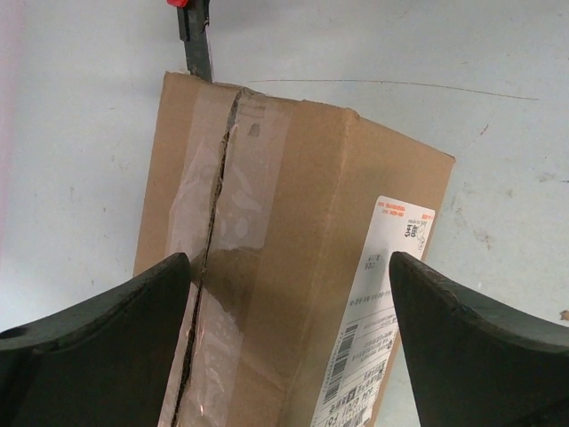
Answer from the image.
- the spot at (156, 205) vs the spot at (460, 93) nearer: The spot at (156, 205)
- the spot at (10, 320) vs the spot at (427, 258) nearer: The spot at (427, 258)
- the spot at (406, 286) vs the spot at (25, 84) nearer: The spot at (406, 286)
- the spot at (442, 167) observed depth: 20 cm
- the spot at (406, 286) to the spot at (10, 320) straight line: 61 cm
